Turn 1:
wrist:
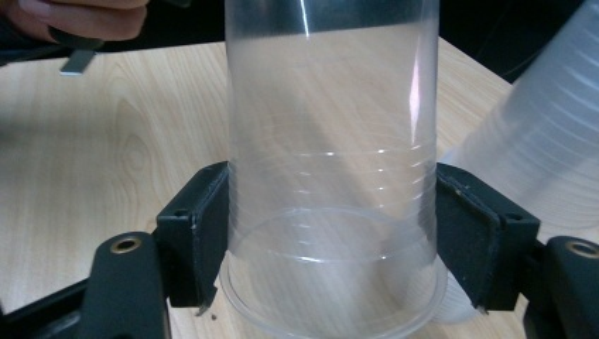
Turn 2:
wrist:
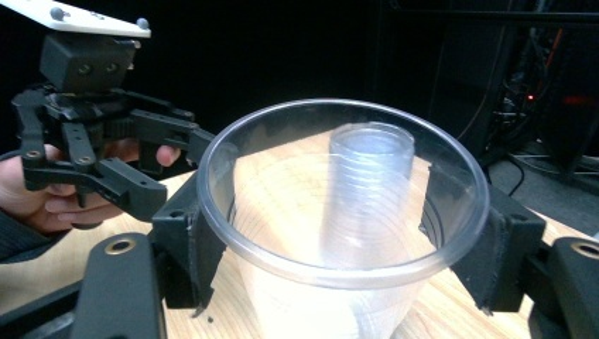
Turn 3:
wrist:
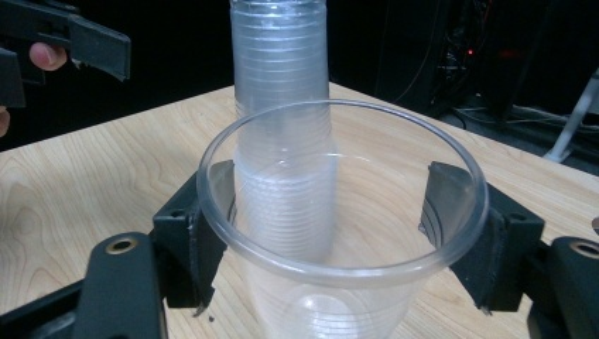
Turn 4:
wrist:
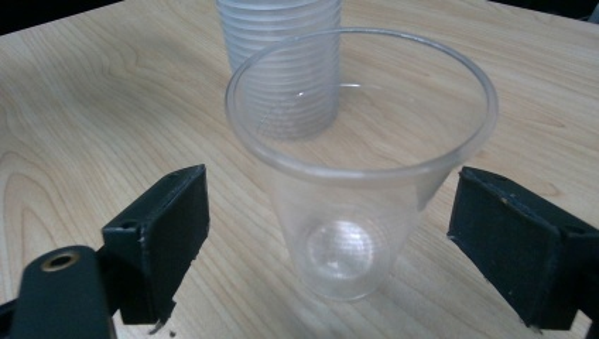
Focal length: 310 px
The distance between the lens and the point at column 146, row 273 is 2.5 in.
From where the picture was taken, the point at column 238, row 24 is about 6.2 in away.
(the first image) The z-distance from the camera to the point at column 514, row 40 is 44.1 in.
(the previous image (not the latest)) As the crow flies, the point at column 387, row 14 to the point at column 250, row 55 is 51.4 in.
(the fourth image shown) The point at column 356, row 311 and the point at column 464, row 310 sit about 1.8 in from each other.
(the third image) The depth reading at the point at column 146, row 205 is 11.9 in.
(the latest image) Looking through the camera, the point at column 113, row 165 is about 7.9 in away.
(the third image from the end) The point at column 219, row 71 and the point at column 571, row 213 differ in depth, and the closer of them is the point at column 219, row 71.
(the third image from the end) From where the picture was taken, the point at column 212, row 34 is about 37.6 in away.
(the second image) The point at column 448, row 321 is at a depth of 10.8 in.
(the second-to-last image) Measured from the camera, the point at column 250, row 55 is 6.1 in away.
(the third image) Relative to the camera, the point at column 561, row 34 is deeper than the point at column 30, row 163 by 43.7 in.
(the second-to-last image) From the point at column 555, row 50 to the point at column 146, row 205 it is 77.7 in.
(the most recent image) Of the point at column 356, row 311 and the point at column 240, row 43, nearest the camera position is the point at column 356, row 311.
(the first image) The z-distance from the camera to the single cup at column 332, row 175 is 3.3 in.
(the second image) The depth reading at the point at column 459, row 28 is 46.0 in.
